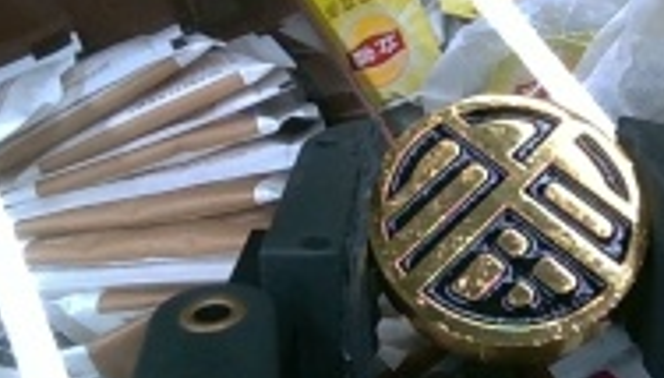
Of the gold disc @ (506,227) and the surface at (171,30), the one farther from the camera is the surface at (171,30).
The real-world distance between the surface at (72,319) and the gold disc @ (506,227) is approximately 2.8 inches.
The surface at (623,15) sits 5.4 inches from the camera.
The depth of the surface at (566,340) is 3.1 inches.
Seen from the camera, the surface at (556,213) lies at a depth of 3.4 inches.
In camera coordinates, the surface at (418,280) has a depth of 3.4 inches.
